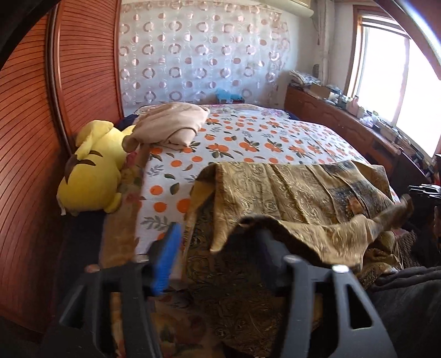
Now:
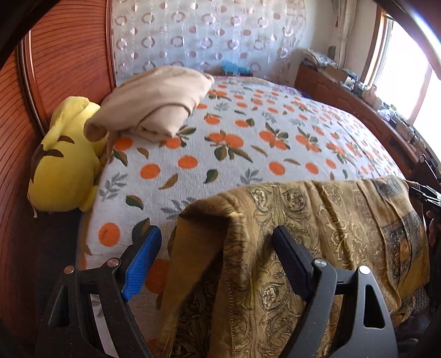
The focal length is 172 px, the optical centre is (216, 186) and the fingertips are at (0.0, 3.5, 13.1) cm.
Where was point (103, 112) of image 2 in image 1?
[142, 131]
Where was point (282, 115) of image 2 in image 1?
[257, 132]
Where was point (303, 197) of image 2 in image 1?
[261, 168]
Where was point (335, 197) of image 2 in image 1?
[284, 170]
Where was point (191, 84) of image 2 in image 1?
[196, 115]
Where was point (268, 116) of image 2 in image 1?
[247, 133]
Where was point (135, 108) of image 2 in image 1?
[164, 129]
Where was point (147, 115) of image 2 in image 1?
[172, 134]
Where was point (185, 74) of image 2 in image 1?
[191, 108]
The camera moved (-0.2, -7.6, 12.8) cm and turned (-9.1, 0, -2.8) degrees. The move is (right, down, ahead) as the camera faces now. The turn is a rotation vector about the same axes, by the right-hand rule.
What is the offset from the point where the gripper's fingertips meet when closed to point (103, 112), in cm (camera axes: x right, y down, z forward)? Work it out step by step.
Same point in image 1: (142, 131)
Lens distortion: too large to triangulate
Estimated depth ≈ 16.9 cm
Right of the camera ≈ -14.4 cm
Down from the camera ≈ -9.4 cm
From the fingertips = (right, down, depth) - fingertips = (-14.4, -9.4, 16.9) - (0.0, 3.5, 13.1) = (-14.4, -12.9, 3.8) cm
Between the fingers? no
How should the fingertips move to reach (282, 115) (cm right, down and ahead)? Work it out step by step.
Same point in image 1: (257, 132)
Lens distortion: too large to triangulate
Estimated depth ≈ 27.6 cm
Right of the camera ≈ 11.8 cm
Down from the camera ≈ -12.8 cm
From the fingertips = (right, down, depth) - fingertips = (11.8, -12.8, 27.6) - (0.0, 3.5, 13.1) = (11.8, -16.3, 14.5) cm
Between the fingers? no
